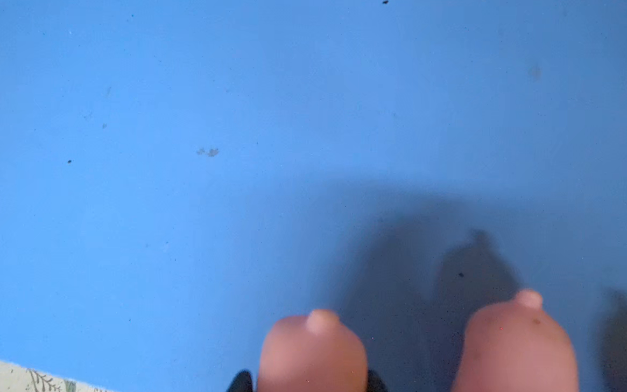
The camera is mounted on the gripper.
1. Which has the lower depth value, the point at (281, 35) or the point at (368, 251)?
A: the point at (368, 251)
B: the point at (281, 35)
A
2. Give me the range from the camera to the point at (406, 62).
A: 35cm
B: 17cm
B
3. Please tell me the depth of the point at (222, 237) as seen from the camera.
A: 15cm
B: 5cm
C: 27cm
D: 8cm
A
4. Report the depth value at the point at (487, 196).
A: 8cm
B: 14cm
B
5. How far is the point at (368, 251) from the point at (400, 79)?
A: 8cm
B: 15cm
A
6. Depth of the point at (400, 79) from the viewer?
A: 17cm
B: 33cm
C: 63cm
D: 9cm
A
